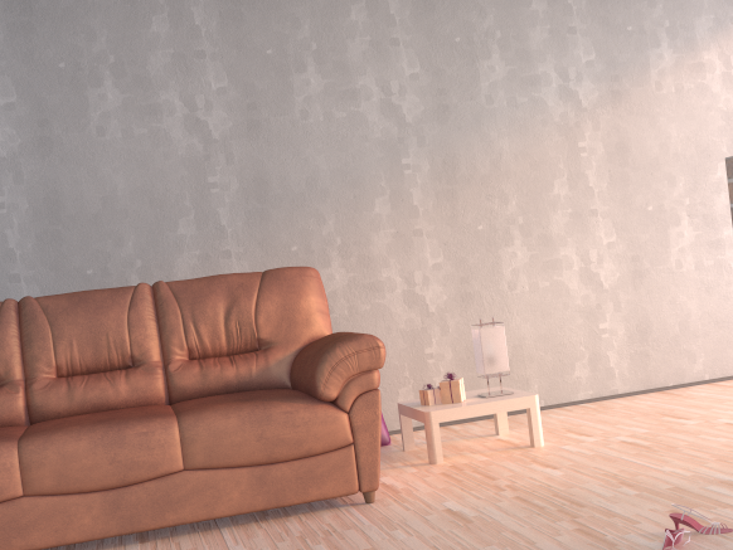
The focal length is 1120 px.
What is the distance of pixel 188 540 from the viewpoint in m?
4.07

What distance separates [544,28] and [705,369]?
2.20 m

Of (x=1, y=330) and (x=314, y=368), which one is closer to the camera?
(x=314, y=368)

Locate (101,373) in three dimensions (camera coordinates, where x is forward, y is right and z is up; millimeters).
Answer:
(4746, -1109, -414)

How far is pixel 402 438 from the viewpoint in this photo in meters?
5.46

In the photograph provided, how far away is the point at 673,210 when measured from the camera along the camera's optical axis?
6.48m

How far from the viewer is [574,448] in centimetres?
490

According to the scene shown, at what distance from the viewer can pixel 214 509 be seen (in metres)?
4.14

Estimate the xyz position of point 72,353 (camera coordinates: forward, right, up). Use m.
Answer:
(4.72, -1.22, -0.33)

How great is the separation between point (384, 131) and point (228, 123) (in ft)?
2.76

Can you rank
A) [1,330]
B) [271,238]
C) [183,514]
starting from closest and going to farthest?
[183,514] → [1,330] → [271,238]

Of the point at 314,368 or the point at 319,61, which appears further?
the point at 319,61

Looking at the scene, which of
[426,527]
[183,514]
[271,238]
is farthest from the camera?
[271,238]

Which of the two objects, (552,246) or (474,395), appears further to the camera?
(552,246)

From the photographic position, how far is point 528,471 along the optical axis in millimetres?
4522

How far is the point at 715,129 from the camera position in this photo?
21.5ft

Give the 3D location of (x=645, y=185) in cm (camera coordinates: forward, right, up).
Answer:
(645, 163, 52)

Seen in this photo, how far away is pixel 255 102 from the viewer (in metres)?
5.97

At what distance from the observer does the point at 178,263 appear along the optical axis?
19.2ft

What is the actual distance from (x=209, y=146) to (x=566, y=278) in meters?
2.11

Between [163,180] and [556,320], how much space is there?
7.53 feet

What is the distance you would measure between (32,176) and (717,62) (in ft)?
12.9

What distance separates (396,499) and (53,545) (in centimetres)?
127
